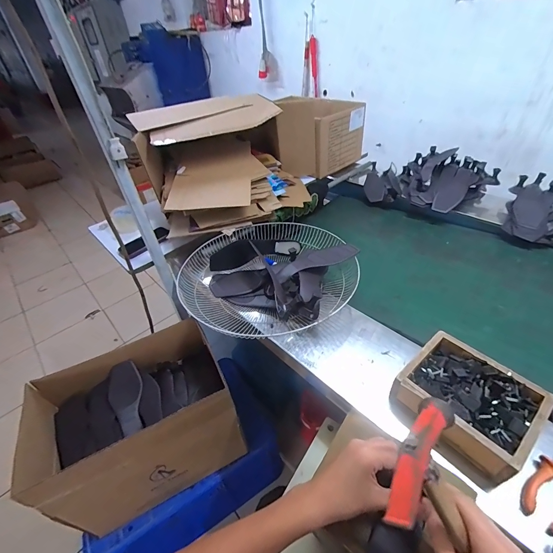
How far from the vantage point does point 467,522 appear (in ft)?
0.910

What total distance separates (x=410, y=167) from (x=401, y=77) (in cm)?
101.3

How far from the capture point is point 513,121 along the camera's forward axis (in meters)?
1.441

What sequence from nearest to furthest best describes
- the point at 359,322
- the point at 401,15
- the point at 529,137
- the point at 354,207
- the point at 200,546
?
the point at 200,546 → the point at 359,322 → the point at 354,207 → the point at 529,137 → the point at 401,15

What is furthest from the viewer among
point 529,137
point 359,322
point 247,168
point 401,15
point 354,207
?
point 401,15

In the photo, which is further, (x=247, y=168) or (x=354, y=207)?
(x=354, y=207)

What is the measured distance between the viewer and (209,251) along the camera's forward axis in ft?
2.816

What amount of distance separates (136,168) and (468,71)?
2361 mm

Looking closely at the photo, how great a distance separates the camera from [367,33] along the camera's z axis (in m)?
1.769

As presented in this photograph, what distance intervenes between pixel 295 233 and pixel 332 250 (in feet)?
0.663

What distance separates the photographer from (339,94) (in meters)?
2.020

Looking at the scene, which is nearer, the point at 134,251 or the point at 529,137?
the point at 134,251

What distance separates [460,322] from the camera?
0.676 metres

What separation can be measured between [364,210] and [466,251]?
1.324 feet

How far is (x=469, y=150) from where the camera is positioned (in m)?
1.598

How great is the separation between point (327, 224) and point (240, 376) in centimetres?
69.8

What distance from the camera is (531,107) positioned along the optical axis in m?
1.387

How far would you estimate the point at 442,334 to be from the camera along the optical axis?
1.759 ft

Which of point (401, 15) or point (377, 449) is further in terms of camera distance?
point (401, 15)

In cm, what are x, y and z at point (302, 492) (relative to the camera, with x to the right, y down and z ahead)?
(3.2, 26.5, 35.7)

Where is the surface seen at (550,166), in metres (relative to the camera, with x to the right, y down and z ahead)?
(1.346, -0.540, 1.426)

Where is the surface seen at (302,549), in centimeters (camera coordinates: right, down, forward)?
(4.0, 41.8, 44.5)

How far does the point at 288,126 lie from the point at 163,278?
29.22 inches
